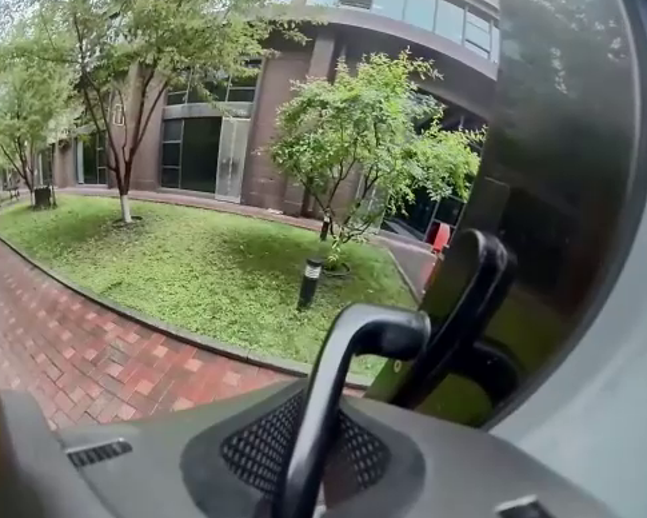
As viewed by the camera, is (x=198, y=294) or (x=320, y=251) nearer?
(x=198, y=294)

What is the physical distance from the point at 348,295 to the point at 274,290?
868 millimetres

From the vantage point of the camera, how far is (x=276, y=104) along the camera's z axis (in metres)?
4.780

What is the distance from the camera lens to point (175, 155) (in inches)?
212.55

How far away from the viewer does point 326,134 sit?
6.081ft

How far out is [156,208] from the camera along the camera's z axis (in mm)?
3855

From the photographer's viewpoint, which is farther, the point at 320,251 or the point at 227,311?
the point at 320,251

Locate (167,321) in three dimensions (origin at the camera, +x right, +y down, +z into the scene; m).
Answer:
(-1.248, 0.473, 1.273)

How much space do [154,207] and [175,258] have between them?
3.176 meters

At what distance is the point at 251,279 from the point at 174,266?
969 millimetres

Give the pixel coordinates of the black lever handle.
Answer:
[372,335]

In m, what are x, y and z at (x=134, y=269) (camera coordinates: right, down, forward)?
(-2.165, 0.053, 1.730)

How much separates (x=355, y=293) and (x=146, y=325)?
85.50 inches

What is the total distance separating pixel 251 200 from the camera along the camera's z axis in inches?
230.83

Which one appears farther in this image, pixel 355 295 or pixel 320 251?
pixel 320 251

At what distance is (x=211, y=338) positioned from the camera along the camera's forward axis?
124.1cm

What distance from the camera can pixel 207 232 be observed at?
10.254 feet

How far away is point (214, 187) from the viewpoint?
19.064 ft
